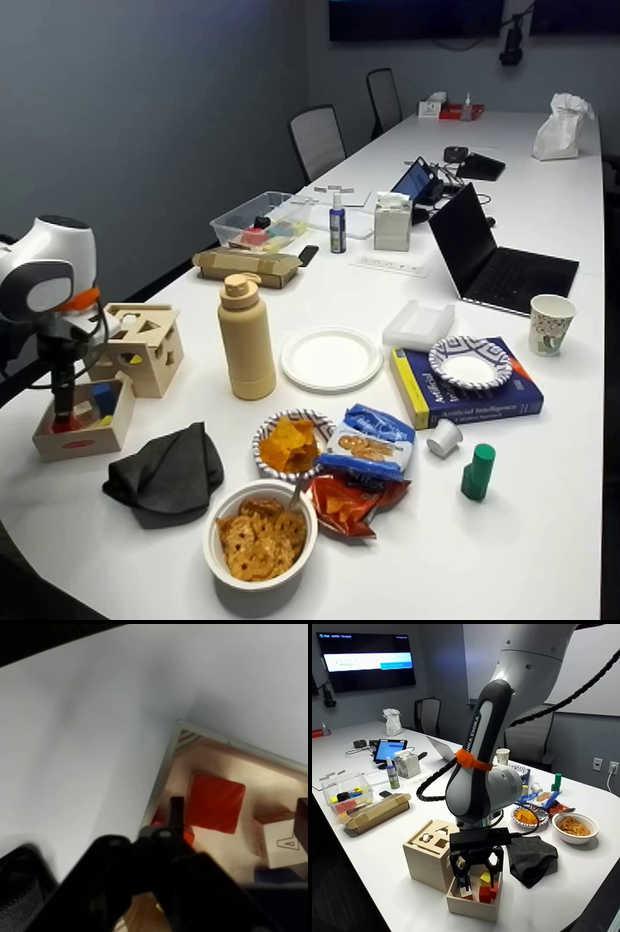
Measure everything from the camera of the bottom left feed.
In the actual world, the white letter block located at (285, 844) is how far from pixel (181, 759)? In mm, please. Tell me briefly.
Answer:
Looks like 94 mm.
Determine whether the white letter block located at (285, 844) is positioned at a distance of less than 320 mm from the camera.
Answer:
yes
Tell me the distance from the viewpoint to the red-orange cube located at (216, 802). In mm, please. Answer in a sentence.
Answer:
It's about 202 mm away.
